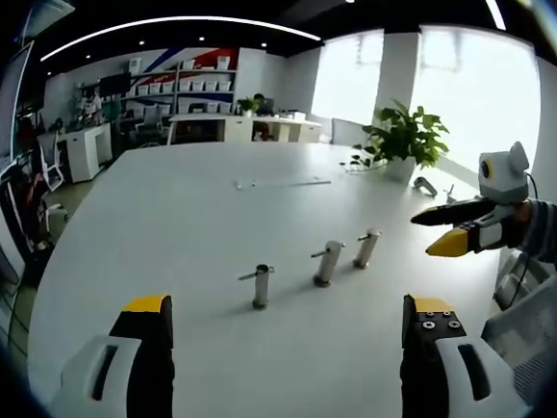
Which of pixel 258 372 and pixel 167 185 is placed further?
pixel 167 185

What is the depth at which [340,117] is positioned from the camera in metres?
3.405

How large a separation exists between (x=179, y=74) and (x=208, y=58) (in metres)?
0.942

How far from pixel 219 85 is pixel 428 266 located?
16.956 ft

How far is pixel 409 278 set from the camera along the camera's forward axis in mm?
275

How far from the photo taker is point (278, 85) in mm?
4885

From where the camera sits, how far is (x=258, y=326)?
0.196 metres

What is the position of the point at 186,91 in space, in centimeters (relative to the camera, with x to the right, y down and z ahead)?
(-215.6, -272.2, 380.8)

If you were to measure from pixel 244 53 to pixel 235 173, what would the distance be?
209.71 inches

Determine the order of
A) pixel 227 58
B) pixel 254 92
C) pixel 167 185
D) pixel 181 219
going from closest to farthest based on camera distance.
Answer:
pixel 181 219, pixel 167 185, pixel 227 58, pixel 254 92

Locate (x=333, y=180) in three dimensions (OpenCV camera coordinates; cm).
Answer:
(17.9, -9.3, 64.5)

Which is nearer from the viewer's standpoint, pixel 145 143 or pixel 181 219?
pixel 181 219

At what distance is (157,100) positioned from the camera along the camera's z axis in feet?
12.087

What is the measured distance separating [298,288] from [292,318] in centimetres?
4.8

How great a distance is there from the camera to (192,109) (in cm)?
411.4

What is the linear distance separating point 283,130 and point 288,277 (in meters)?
3.490

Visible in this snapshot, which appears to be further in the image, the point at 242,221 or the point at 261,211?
the point at 261,211

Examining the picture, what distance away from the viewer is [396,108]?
2176mm

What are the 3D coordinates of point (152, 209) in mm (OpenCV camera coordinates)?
(-264, 1, 369)

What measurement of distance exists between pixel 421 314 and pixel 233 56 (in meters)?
5.860

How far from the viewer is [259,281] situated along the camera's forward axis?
196 millimetres

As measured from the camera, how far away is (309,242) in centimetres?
34.4

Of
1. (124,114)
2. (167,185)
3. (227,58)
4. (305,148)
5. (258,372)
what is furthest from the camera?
(227,58)
